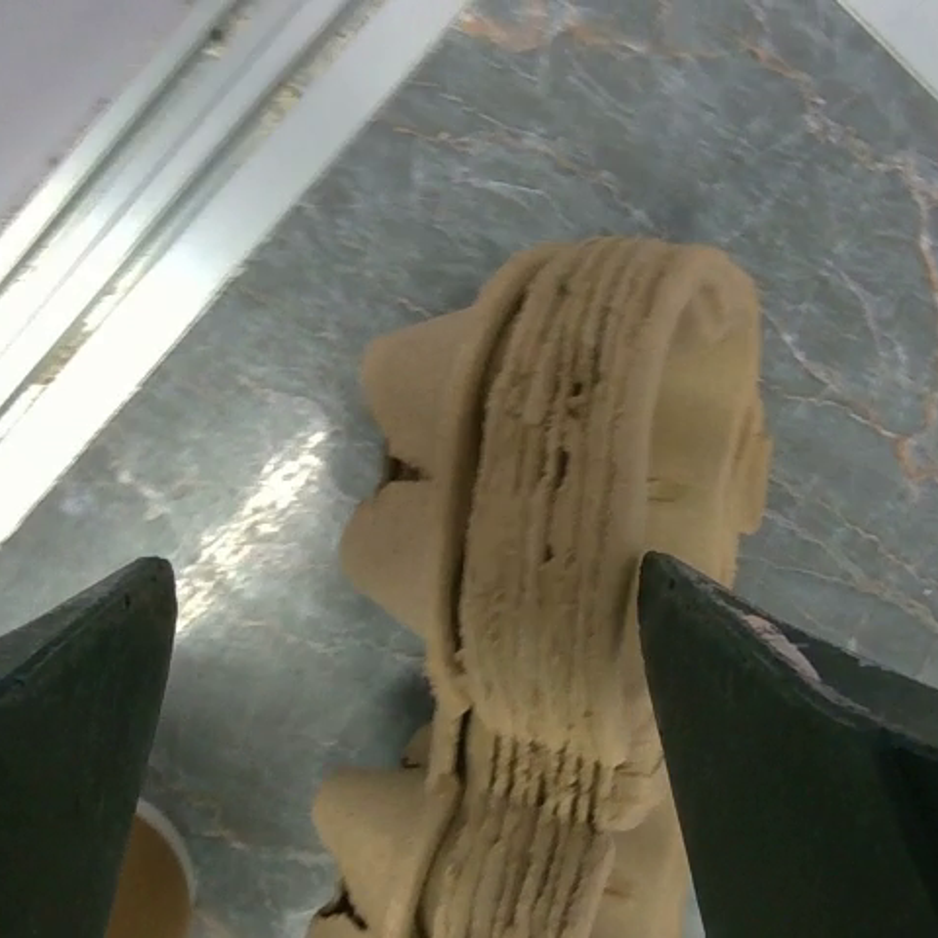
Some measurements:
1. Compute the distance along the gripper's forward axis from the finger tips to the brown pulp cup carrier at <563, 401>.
1.3 inches.
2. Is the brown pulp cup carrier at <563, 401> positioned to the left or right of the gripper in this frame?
Right.
